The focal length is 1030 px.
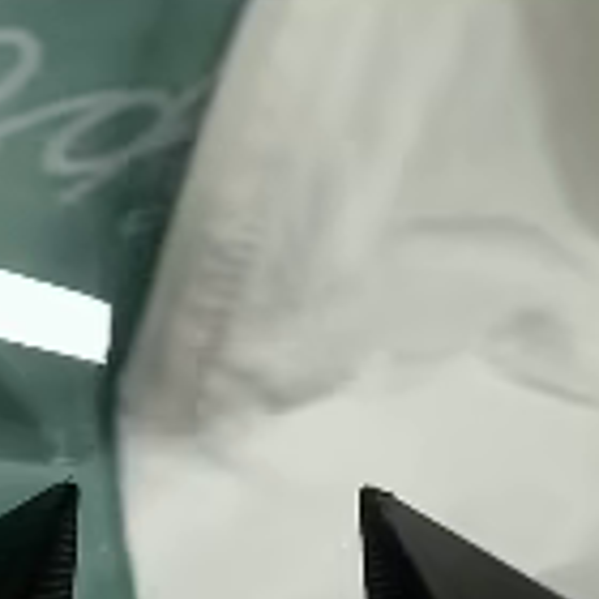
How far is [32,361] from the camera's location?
5.92 inches

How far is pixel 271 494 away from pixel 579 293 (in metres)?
0.076

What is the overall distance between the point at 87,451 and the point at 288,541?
6.2 cm

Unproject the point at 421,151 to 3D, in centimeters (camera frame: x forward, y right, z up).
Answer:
(16.6, 1.9, 2.3)

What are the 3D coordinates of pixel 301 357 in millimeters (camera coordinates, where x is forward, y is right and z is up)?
(183, 0, -10)

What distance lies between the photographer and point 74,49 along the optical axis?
0.122 m

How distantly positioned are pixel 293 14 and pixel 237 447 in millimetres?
86

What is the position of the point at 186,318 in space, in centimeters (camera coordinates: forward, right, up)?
(16.2, -1.8, -0.3)

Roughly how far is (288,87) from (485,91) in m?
0.038

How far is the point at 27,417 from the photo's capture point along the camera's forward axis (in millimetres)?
157

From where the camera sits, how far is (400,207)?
0.173 m

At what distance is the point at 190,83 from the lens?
0.439ft

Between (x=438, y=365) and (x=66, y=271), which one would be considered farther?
(x=438, y=365)

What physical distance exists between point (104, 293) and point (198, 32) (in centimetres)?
4.1

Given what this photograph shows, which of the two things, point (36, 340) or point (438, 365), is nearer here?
point (36, 340)

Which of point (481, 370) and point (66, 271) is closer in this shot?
point (66, 271)

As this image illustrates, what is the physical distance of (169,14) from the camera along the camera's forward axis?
126 millimetres

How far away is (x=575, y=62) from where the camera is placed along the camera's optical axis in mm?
172

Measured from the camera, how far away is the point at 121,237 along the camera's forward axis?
144 millimetres

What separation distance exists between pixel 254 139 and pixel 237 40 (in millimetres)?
16

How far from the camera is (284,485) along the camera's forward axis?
0.203m
